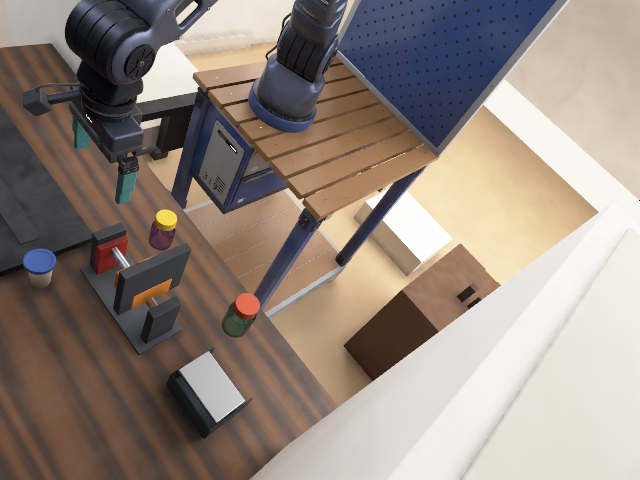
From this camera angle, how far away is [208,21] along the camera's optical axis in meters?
2.687

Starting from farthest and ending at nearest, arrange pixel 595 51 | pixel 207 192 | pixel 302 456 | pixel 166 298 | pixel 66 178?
1. pixel 595 51
2. pixel 207 192
3. pixel 66 178
4. pixel 166 298
5. pixel 302 456

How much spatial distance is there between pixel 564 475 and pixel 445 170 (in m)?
3.096

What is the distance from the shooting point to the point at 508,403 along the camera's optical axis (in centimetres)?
21.0

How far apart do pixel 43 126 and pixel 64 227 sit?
1.040 ft

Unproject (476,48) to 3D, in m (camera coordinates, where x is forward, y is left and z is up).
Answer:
(1.367, -0.455, 0.557)

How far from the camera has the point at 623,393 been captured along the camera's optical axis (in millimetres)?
240

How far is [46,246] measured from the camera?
3.090 ft

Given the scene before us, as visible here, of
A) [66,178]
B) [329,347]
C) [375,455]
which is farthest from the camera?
[329,347]

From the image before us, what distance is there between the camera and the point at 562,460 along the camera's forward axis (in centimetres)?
19.9

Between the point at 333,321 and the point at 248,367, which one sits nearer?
the point at 248,367

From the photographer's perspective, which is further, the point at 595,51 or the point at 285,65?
the point at 595,51

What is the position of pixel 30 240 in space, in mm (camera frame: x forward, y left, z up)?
(932, 574, -1)

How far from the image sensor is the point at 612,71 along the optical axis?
3.935 meters

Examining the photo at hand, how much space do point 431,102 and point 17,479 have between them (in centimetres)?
140.9

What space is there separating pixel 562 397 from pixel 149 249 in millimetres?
969

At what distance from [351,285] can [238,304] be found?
1.318m

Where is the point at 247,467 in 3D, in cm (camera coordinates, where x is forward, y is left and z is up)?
(87.0, 13.4, -42.1)

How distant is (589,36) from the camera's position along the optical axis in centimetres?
395.2

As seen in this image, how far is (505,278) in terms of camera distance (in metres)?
2.730

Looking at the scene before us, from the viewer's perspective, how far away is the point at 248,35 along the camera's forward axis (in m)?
2.966

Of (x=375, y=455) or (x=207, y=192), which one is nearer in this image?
(x=375, y=455)

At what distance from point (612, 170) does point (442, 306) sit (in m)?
3.428
